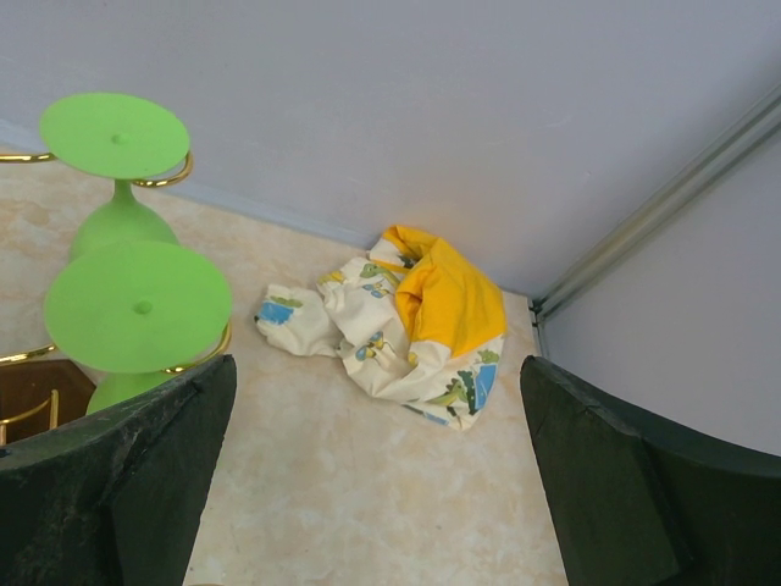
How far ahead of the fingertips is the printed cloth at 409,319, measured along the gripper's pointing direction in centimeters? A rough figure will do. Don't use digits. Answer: twenty-four centimetres
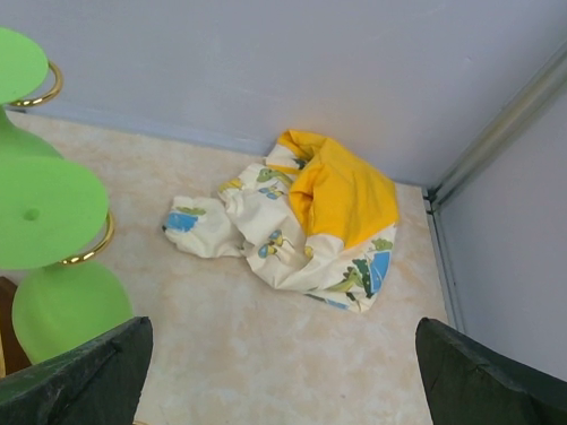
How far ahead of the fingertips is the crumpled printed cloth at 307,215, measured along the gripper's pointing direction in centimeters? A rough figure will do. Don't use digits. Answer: thirty-one centimetres
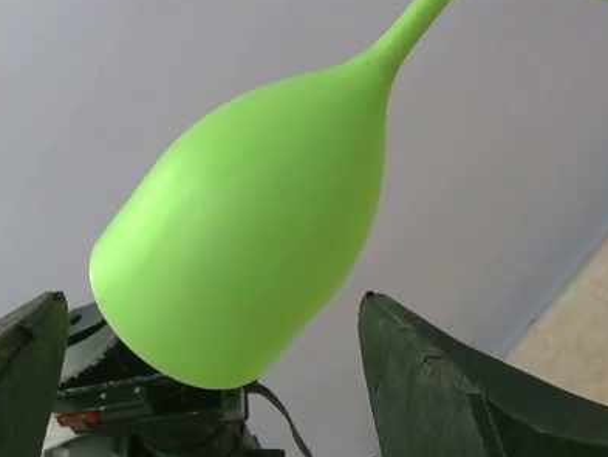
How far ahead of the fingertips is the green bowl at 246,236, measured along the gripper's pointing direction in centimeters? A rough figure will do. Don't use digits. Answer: three centimetres
